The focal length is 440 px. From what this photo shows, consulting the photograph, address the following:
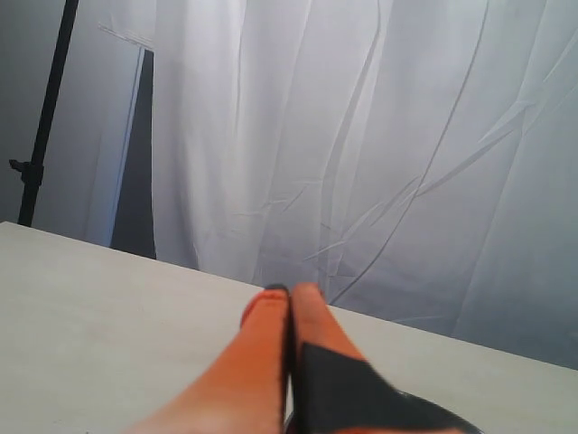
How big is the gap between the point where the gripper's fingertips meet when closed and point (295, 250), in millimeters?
719

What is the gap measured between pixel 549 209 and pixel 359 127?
14.32 inches

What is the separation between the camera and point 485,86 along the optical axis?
75.1 cm

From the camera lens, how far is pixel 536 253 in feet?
2.661

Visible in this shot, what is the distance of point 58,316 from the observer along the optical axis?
499 mm

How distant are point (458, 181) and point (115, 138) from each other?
0.732 metres

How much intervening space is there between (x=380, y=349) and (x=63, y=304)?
1.337 feet

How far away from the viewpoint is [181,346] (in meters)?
0.504

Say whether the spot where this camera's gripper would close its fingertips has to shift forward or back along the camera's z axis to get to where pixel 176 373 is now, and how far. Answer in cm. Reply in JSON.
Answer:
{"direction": "forward", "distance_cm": 33.9}

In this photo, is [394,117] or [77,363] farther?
[394,117]

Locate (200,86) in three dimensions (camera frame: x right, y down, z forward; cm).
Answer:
(-15.3, -19.4, 78.0)

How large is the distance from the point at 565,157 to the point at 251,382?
851 millimetres

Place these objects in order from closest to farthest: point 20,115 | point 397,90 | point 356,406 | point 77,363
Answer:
point 356,406 → point 77,363 → point 397,90 → point 20,115

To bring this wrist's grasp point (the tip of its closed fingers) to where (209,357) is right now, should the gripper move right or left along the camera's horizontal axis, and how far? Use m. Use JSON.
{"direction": "left", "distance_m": 0.088}

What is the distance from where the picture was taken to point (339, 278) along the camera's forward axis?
0.846m

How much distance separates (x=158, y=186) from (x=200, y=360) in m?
0.413

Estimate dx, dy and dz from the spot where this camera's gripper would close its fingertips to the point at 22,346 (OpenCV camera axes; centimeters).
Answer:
(-26.1, 11.4, 31.9)

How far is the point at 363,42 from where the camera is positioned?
0.746 metres

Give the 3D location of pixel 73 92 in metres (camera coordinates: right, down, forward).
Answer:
(-0.470, -0.229, 0.985)

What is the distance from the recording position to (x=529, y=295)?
2.718ft

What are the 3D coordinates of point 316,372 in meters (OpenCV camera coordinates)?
(0.005, 0.030, 0.076)

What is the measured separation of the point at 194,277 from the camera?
0.677 meters

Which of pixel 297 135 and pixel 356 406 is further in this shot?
pixel 297 135

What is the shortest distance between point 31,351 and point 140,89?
65.0 cm

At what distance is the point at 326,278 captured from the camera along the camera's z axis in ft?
2.777

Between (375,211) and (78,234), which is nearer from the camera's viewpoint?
(375,211)

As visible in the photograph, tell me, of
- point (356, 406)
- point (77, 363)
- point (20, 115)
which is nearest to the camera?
point (356, 406)
